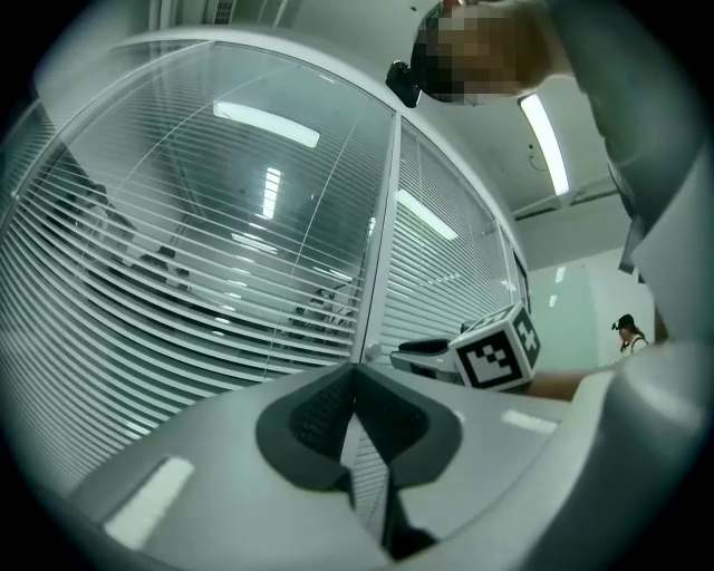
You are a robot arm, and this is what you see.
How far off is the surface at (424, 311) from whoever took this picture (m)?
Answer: 0.477
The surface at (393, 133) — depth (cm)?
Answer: 59.2
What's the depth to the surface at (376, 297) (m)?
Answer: 0.362
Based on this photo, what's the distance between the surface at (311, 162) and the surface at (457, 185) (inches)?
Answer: 39.3
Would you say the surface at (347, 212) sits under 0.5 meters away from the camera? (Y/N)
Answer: Y
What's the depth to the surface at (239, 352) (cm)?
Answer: 23.4
